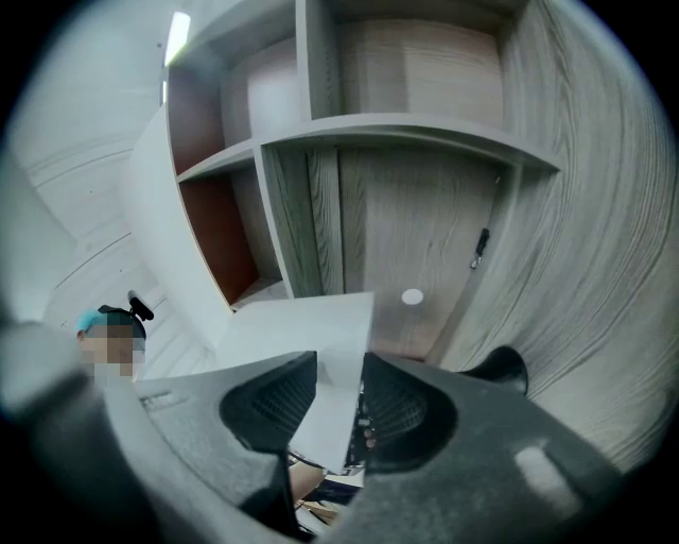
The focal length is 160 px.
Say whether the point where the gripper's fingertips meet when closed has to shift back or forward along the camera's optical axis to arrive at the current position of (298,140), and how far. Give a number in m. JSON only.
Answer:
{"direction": "forward", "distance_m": 0.042}

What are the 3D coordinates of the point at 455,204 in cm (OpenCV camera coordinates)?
(19.0, -11.6, 22.6)

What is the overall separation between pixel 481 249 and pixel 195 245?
56.1 cm

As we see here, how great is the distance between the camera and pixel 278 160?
0.174 metres

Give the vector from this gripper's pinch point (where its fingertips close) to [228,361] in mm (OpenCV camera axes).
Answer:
(-104, 33, 20)

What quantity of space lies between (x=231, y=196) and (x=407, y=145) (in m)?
0.379

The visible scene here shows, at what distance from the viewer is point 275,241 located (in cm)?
20.7

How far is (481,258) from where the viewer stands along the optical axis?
25.0cm

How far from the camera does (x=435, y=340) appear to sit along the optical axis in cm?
42.3

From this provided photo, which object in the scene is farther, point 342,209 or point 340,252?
point 340,252

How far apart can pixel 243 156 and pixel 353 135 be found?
0.157 m

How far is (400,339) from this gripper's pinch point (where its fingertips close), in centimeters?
42.5

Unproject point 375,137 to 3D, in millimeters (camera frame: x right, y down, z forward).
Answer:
(37, -155, 149)

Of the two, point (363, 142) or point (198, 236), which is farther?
point (198, 236)

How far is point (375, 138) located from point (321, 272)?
0.273 m

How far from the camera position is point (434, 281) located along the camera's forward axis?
319 millimetres

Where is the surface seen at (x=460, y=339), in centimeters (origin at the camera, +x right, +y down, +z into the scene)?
(25.7, 14.2, 28.9)

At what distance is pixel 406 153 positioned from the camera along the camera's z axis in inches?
8.10

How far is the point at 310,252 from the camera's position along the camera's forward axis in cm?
30.6

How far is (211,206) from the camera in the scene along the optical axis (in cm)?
27.3

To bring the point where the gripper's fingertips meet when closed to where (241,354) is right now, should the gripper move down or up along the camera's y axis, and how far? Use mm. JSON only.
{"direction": "down", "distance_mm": 23}

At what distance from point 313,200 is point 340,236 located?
0.084m

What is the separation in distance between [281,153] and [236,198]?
23.3 cm

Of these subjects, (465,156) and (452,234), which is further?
(452,234)

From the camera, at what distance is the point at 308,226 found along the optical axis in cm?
28.4
